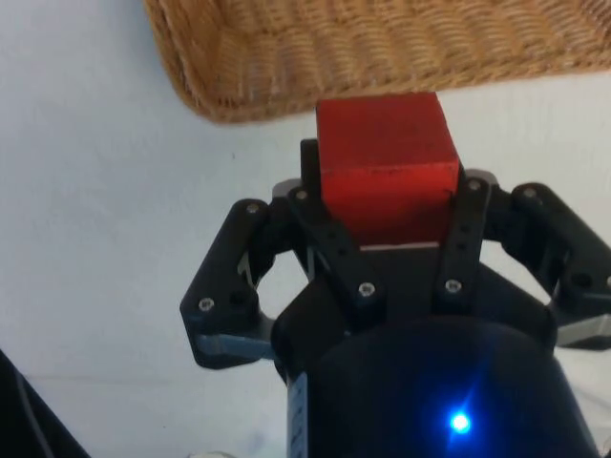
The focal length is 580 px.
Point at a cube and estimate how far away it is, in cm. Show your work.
Pixel: (384, 167)
Endpoints: (321, 174), (460, 167)
Size in the image = √((460 − 321)² + (174 − 167)²) = 139 px
Physical size ≈ 4.1 cm
Depth = focal length × physical size ÷ size in the image = 580 × 4.1 ÷ 139 = 17.1 cm
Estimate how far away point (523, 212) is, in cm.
18.0
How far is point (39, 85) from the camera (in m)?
0.404
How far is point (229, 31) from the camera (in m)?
0.370
